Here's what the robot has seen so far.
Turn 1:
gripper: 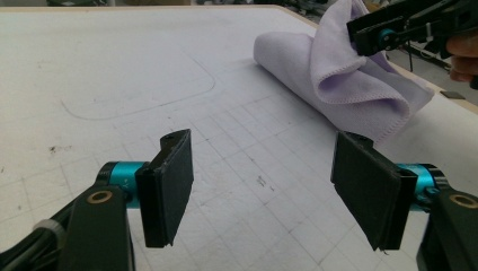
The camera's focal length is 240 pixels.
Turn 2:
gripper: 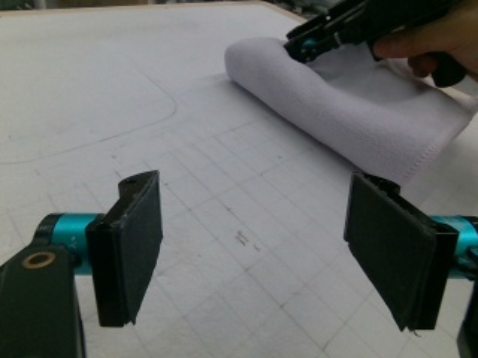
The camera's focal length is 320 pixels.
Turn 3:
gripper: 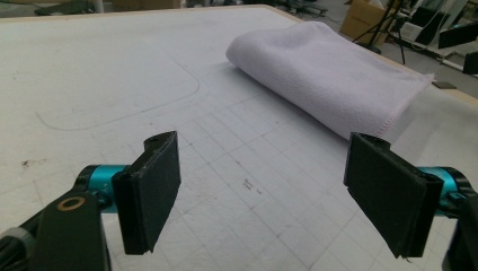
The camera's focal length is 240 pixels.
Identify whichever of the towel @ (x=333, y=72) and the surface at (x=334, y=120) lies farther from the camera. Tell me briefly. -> It would be the towel @ (x=333, y=72).
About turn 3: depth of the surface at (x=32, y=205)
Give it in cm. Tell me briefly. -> That's 13.6 centimetres.
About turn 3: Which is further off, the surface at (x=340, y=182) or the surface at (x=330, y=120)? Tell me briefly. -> The surface at (x=330, y=120) is further away.
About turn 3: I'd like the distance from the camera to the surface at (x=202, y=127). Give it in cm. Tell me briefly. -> That's 21.1 centimetres.
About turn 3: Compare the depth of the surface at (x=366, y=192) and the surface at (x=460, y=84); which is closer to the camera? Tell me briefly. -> The surface at (x=366, y=192), I think.
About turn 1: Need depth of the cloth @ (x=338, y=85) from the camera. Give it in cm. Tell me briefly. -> 23.1 centimetres, roughly.
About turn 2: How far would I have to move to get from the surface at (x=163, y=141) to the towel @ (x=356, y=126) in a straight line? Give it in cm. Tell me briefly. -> Best guess: 13.4 centimetres.
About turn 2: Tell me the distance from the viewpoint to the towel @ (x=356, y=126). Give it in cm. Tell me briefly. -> It's roughly 22.8 centimetres from the lens.
